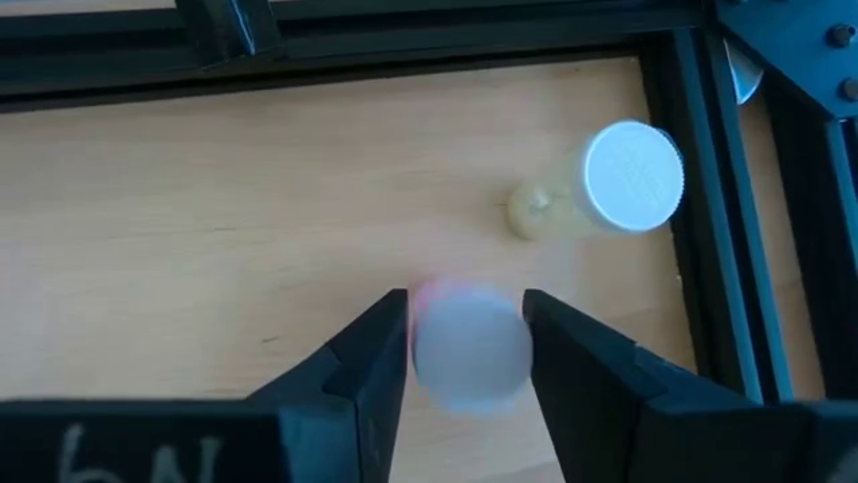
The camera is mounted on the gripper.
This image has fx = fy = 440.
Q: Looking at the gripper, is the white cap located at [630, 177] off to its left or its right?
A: Right
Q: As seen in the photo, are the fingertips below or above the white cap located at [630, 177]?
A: Below
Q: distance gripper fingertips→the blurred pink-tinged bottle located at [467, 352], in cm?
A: 1.5 centimeters
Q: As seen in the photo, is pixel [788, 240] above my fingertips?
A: Yes
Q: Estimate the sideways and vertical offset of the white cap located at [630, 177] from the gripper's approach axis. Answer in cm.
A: Right by 3.8 centimeters; up by 3.3 centimeters
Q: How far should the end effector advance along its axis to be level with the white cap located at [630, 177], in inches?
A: 0.2 inches
